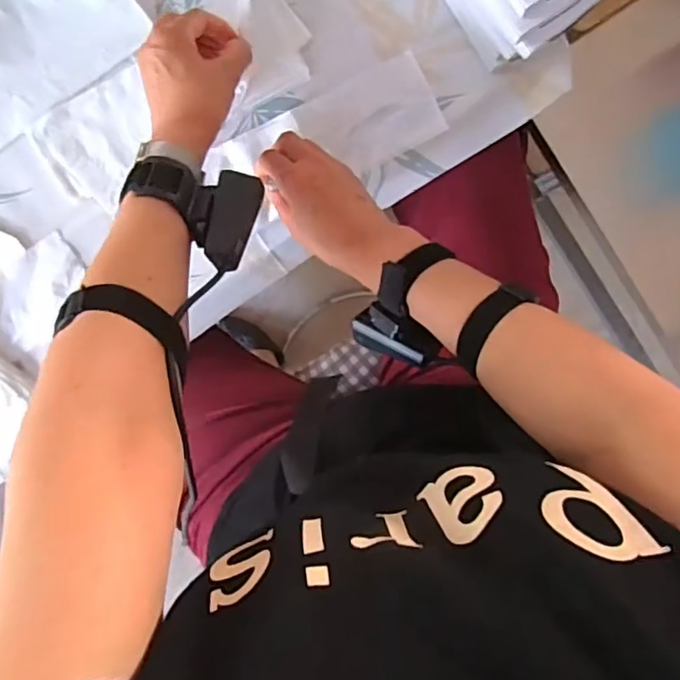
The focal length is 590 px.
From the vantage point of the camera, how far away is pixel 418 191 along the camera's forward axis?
22.31 inches

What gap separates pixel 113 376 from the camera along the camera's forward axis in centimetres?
33.6

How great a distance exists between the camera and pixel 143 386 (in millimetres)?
347

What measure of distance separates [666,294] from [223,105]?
57.5 cm

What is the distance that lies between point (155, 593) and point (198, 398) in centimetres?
30.8

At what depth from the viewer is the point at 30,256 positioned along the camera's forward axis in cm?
55.4

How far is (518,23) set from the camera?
0.42 meters

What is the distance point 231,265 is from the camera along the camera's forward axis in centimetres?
42.9

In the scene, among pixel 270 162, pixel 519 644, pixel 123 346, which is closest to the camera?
pixel 519 644

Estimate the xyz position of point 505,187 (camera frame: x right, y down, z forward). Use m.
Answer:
(0.168, -0.156, 0.583)

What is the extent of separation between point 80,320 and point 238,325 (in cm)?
72.0

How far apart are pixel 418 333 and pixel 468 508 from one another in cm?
17.1

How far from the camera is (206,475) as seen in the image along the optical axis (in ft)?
1.90

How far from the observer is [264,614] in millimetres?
267

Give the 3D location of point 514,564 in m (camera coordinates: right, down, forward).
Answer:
(0.074, 0.094, 0.258)

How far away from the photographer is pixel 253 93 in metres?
0.53

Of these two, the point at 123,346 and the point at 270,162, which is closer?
the point at 123,346

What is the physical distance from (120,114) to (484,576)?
0.49 m

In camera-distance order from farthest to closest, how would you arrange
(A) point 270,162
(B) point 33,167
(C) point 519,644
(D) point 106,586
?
(B) point 33,167 > (A) point 270,162 > (D) point 106,586 > (C) point 519,644

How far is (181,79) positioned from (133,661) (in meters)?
0.38

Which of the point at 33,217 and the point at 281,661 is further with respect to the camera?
the point at 33,217

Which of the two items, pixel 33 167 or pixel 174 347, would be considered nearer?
pixel 174 347

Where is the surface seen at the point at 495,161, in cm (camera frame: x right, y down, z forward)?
(15.7, -18.1, 57.5)
